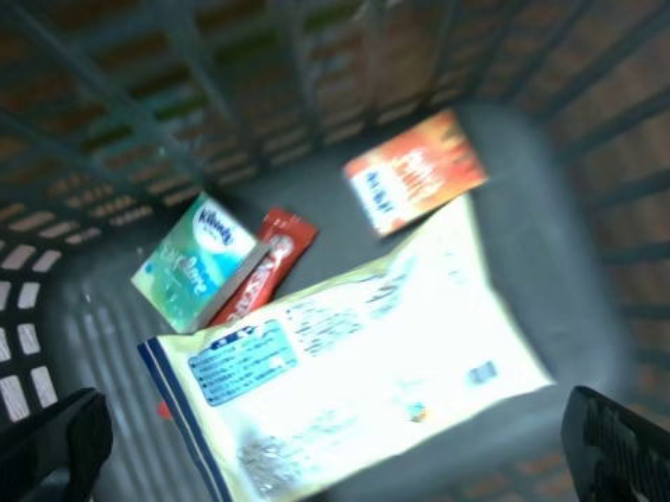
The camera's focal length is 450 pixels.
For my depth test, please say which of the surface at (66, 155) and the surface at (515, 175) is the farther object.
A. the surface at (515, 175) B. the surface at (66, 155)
A
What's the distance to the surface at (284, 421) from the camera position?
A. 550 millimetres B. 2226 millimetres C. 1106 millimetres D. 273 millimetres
D
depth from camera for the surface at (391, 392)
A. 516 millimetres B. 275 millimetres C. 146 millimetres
B
